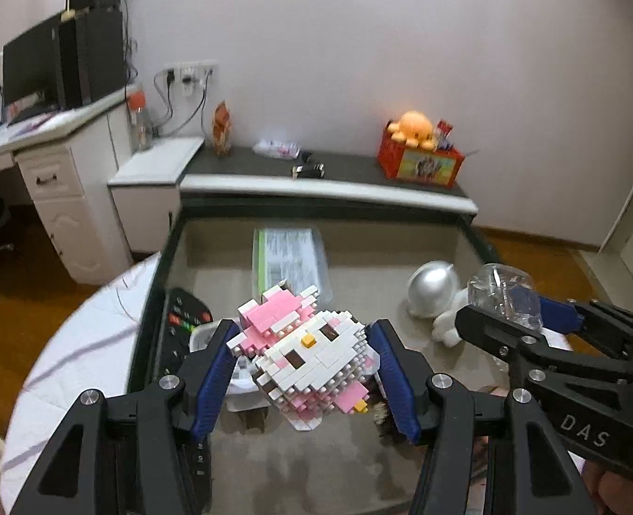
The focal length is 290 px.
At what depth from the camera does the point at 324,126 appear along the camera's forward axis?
1.16 m

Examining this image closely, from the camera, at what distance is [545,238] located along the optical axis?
1728 mm

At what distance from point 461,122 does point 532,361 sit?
1425 mm

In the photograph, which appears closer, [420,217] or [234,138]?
[420,217]

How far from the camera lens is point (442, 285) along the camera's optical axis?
209 millimetres

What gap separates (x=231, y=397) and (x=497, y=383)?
210 mm

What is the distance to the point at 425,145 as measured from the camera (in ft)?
3.31

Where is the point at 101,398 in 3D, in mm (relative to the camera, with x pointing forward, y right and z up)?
(58, -62, -42)

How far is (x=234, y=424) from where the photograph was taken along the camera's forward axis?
155mm

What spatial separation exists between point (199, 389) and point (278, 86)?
1.21 metres

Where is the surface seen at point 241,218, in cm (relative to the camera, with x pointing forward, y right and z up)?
(24.2, -6.5, 3.4)

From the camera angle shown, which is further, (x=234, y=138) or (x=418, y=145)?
(x=234, y=138)

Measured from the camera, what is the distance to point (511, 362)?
94 millimetres

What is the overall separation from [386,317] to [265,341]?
15.9 cm

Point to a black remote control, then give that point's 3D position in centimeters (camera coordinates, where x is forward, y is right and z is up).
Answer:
(181, 331), at (16.8, -8.7, -4.9)

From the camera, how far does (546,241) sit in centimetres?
174.8

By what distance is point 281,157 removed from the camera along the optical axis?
1.12 m

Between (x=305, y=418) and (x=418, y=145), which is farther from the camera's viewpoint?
(x=418, y=145)
